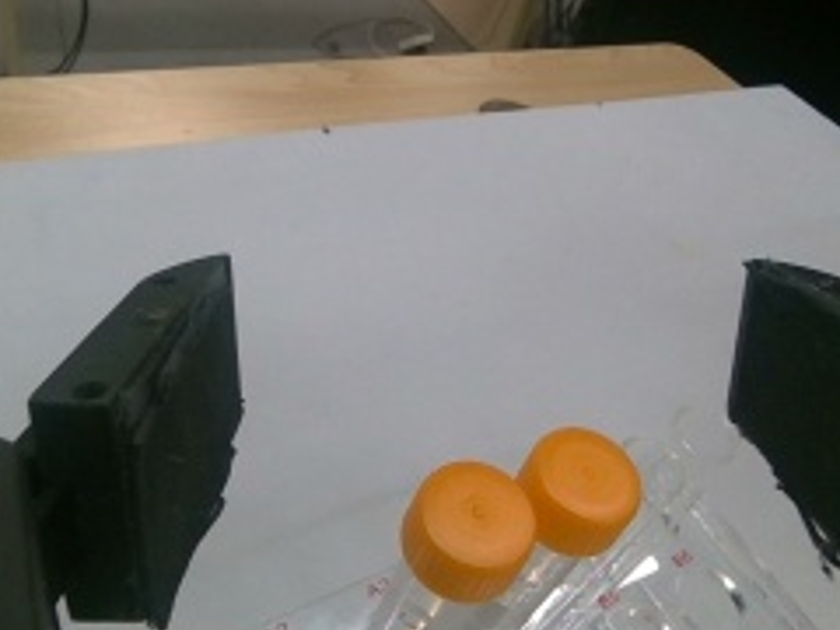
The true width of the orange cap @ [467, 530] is 21 millimeters.
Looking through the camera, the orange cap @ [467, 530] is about 121 millimeters away.
